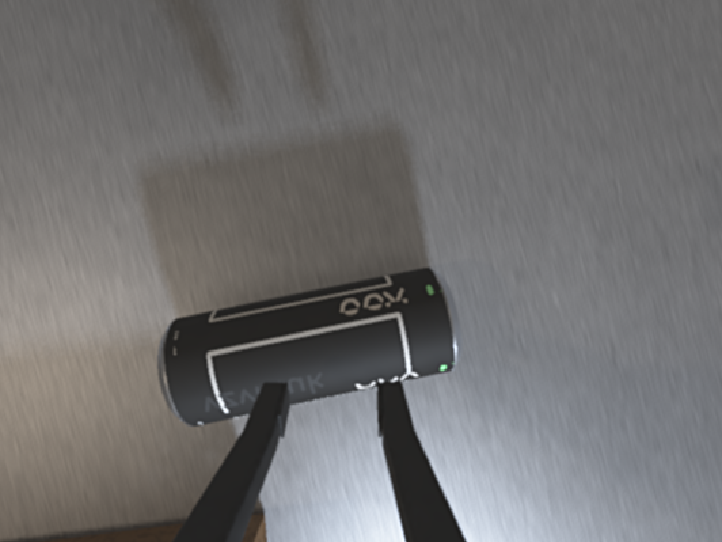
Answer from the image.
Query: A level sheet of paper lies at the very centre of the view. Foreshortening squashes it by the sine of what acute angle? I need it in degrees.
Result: 86 degrees.
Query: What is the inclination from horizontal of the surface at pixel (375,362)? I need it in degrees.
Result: 24 degrees.
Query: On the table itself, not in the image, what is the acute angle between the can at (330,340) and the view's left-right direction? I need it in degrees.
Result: 12 degrees.
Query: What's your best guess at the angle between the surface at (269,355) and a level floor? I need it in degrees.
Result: 5 degrees.
